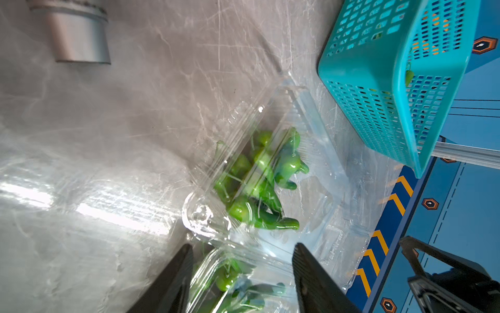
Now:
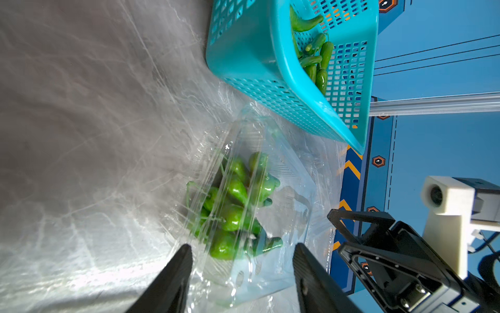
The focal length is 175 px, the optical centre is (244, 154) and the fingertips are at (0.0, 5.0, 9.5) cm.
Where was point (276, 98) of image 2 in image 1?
[362, 104]
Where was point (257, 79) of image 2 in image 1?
[358, 86]
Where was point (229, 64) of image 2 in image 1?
[337, 72]
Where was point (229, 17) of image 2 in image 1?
[351, 42]
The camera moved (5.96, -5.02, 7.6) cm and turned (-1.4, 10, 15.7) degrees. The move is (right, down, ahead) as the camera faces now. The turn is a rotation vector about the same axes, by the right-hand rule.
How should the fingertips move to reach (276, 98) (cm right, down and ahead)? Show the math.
Match in image 1: (362, 104)
Lens distortion: small
Without the rotation = (362, 104) rotated by (1.4, -10, -15.7) degrees = (307, 80)
Shift in x = 307 − 276 = 31 px
Pixels from centre = 307 − 244 = 63 px
Depth = (focal length × move right − pixels from centre × move ahead) ÷ shift = (175 × 5.96 − 63 × 7.6) ÷ 31 = (1043 − 478.8) ÷ 31 = 564.2 ÷ 31 = 18.2 cm
Right of the camera ≈ 3.3 cm
Down from the camera ≈ -5.4 cm
Offset = (right, down, depth) − fingertips = (3.3, -5.4, 18.2) − (0.0, 5.0, 9.5) = (3.3, -10.4, 8.7) cm
Between the fingers? no
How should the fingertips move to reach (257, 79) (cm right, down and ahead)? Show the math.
Match in image 1: (358, 86)
Lens distortion: small
Without the rotation = (358, 86) rotated by (1.4, -10, -15.7) degrees = (299, 64)
Shift in x = 299 − 257 = 42 px
Pixels from centre = 299 − 244 = 55 px
Depth = (focal length × move right − pixels from centre × move ahead) ÷ shift = (175 × 5.96 − 55 × 7.6) ÷ 42 = (1043 − 418) ÷ 42 = 625 ÷ 42 = 14.9 cm
Right of the camera ≈ 1.1 cm
Down from the camera ≈ -5.9 cm
Offset = (right, down, depth) − fingertips = (1.1, -5.9, 14.9) − (0.0, 5.0, 9.5) = (1.1, -10.9, 5.4) cm
Between the fingers? no
